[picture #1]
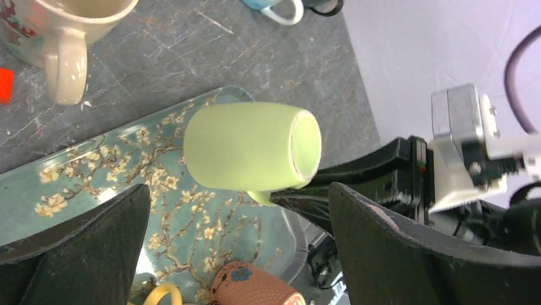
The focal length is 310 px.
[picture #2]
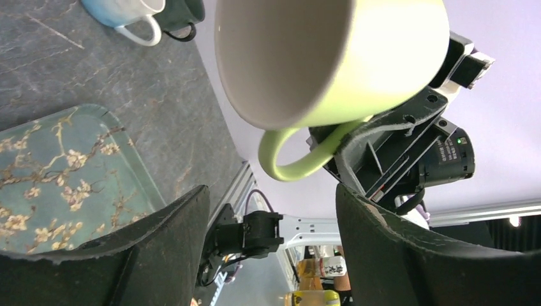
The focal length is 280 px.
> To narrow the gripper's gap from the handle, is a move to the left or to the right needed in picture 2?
left
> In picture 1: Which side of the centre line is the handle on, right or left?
left
